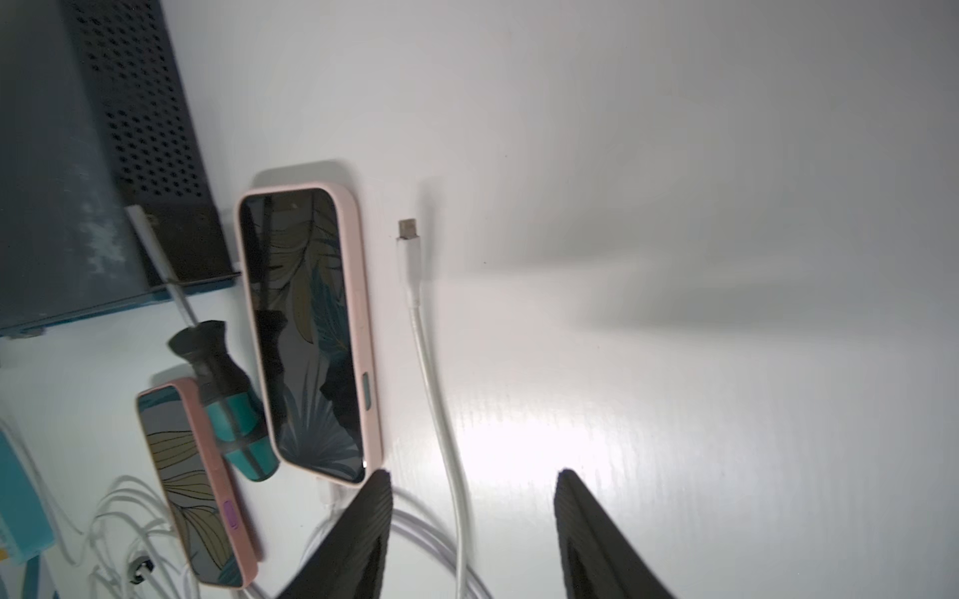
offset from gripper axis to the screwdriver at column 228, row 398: Left: 5.4 in, then down: 1.7 in.
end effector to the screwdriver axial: 3.1 in.
